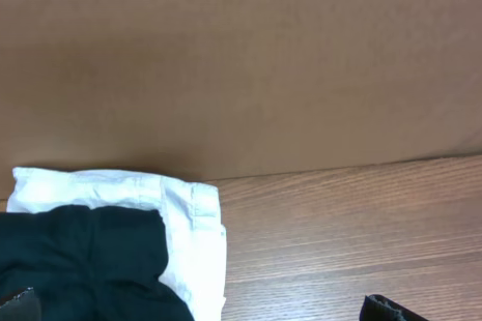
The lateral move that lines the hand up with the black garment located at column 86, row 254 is 12.6 centimeters to the left.
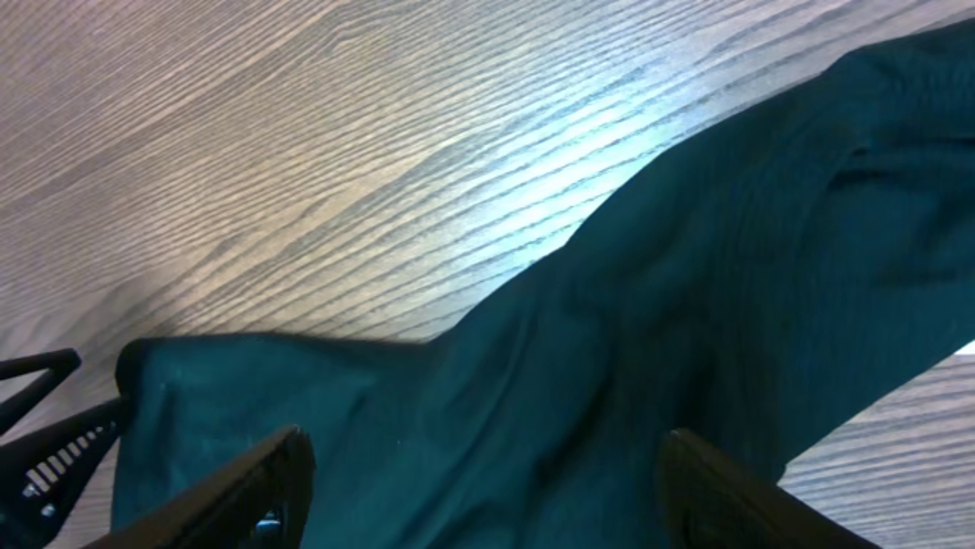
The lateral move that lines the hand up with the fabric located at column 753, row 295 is 12.4 centimeters to the right.
